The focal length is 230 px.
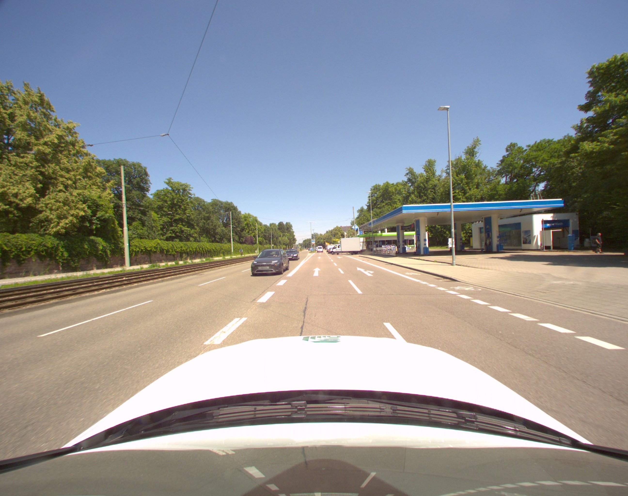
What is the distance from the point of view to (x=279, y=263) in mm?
13274

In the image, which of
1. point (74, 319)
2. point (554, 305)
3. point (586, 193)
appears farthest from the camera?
point (586, 193)

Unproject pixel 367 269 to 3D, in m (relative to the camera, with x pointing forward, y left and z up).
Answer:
(15.52, -3.27, -1.52)

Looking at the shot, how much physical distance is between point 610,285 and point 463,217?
88.8 feet

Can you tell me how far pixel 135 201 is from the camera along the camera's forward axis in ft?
122

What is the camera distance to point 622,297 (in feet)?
19.7

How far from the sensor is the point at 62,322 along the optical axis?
533 cm

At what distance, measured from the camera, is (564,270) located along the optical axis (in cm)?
1106

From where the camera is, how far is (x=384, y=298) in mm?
6893

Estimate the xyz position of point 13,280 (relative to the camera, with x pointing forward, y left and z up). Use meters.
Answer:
(14.78, 19.16, -2.09)

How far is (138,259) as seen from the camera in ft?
89.5

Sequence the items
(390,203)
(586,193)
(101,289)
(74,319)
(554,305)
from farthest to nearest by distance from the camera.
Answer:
(390,203), (586,193), (101,289), (554,305), (74,319)

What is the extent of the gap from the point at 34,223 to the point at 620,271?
38.1 meters

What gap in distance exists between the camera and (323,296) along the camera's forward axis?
7164 mm

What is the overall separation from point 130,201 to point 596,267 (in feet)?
163

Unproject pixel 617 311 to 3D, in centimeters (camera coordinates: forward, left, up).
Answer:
(515, -655, -139)

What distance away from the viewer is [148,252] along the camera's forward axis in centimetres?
2869

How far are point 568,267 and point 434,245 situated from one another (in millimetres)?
45627

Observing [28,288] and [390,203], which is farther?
[390,203]

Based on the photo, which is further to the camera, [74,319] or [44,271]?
[44,271]

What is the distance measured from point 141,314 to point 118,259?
24909 mm

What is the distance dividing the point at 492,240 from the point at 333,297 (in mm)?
30925

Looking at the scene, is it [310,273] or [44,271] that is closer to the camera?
[310,273]
